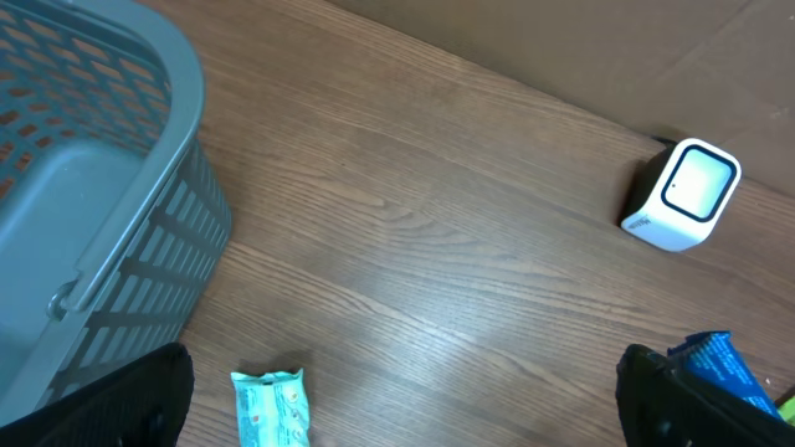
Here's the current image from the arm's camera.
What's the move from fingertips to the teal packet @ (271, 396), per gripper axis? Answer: 13.2 centimetres left, 26.6 centimetres down and 22.1 centimetres forward in the hand's frame.
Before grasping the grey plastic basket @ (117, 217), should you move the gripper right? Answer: No.
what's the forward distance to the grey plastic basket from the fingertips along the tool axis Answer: 12.2 centimetres along the approach axis.
